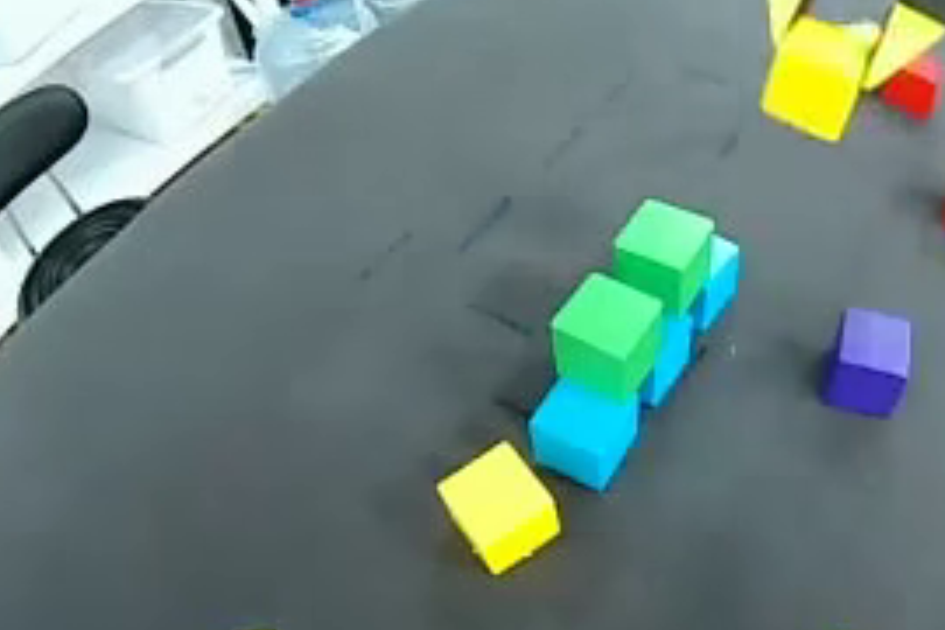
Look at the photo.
> If the purple cube at (869, 365) were pushed directly away from the blue cube at (579, 432), would it move to the left or right in the image?
right
> Which side of the purple cube at (869, 365), right or left from the camera's view, can a gripper come in from sideways with no risk of bumping the green cube at (603, 327)?
right
> If pixels are streamed from the bottom row upward, does the purple cube at (869, 365) arrive before the yellow cube at (502, 505)?
no
